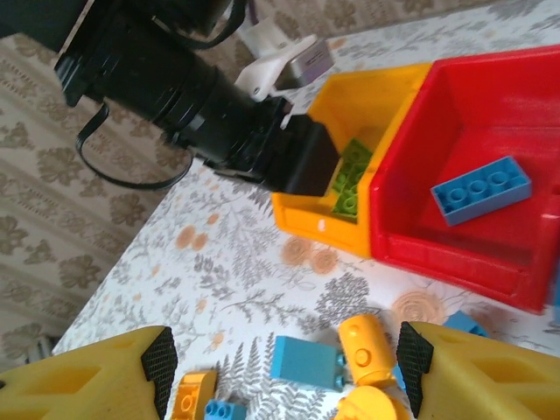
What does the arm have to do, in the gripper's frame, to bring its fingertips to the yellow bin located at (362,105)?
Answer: 93 mm right, 15 mm up and 333 mm forward
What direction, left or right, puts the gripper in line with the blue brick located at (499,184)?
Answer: right
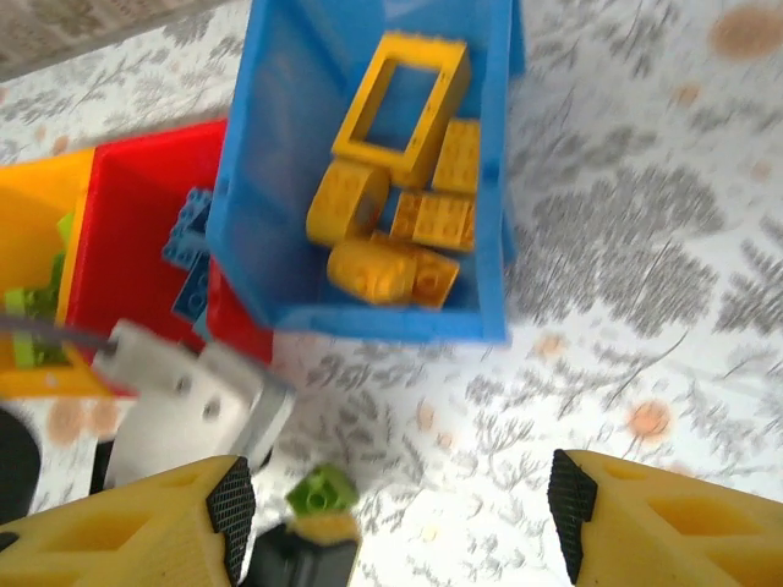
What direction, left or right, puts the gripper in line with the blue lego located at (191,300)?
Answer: left
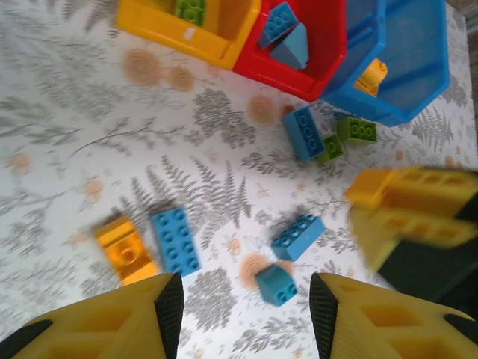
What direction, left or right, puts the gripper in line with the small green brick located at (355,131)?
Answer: right
